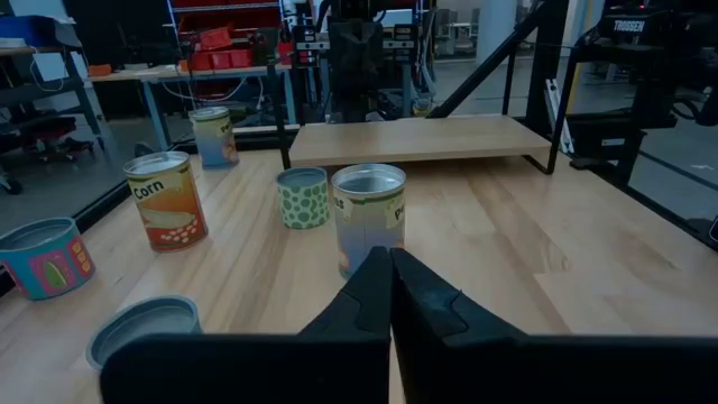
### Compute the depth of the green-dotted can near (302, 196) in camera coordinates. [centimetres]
44.0 centimetres.

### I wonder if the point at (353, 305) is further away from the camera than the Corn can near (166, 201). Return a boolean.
False

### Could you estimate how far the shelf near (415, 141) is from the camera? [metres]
0.595 metres.

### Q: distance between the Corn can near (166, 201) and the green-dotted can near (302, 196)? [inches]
5.9 inches.

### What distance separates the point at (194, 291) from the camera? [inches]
14.2 inches.

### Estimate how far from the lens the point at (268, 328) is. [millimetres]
311 millimetres.

